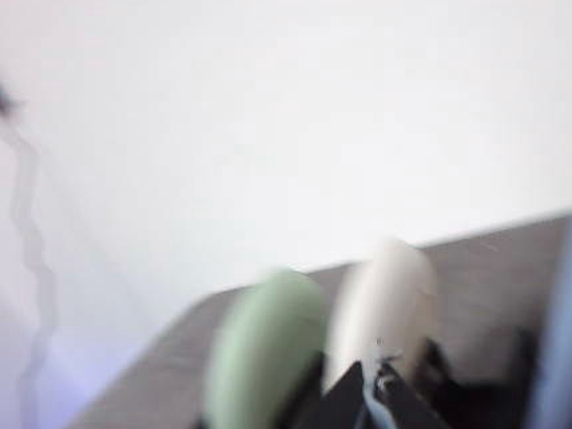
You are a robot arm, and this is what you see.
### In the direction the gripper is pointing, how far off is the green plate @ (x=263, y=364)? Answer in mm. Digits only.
356

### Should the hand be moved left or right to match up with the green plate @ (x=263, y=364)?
left

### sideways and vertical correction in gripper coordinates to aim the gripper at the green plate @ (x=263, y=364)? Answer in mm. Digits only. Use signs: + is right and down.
(-97, 211)

